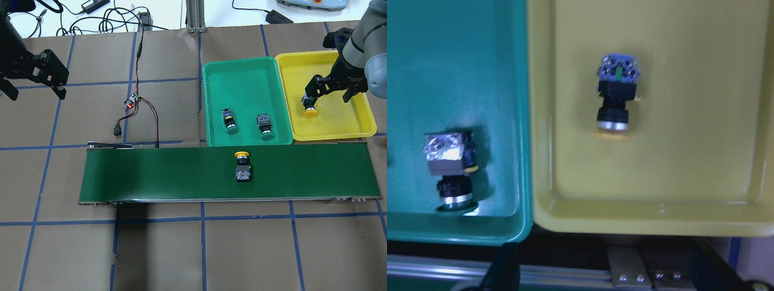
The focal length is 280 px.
> Should the end effector go left or right so it's aligned with the yellow button at (616, 97)?
My answer: right.
> In the wrist camera, up or down from the end effector centerline, how far is the yellow button at (616, 97)?
9.2 cm up relative to the gripper axis.
> How much more must the gripper move forward for its fingers to be level with the yellow button at (616, 97)?
It's 8.5 cm.
